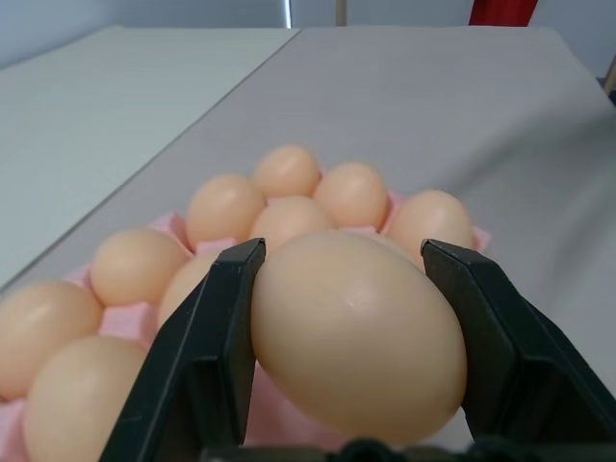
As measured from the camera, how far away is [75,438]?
3.76 inches

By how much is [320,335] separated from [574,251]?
184mm

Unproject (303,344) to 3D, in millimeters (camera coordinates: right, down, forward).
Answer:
(-1, 21, 71)

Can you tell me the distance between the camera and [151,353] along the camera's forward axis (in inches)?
2.48

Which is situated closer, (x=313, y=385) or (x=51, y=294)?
(x=313, y=385)

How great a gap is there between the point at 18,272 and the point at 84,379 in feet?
0.463

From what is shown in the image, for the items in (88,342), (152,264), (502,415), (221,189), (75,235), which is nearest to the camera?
(502,415)

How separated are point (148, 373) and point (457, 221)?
136mm

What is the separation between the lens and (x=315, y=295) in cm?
7.3

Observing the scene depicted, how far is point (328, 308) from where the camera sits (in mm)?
71

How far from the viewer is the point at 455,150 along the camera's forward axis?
0.280 m

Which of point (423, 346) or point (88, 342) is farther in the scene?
point (88, 342)

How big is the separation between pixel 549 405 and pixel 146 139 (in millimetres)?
340

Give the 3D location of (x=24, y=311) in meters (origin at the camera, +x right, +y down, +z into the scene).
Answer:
(-0.094, 0.026, 0.124)

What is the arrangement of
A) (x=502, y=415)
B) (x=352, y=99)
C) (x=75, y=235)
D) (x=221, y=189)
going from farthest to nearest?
(x=352, y=99), (x=75, y=235), (x=221, y=189), (x=502, y=415)

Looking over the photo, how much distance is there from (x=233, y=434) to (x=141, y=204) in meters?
0.218

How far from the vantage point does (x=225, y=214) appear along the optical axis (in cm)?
17.2

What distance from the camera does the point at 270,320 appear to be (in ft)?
0.247

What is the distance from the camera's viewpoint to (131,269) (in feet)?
0.461

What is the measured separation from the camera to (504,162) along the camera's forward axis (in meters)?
0.265

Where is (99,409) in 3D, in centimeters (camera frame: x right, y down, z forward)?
(-5.6, 4.7, 10.0)

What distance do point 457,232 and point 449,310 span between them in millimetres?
88

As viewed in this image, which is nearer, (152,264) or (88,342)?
(88,342)
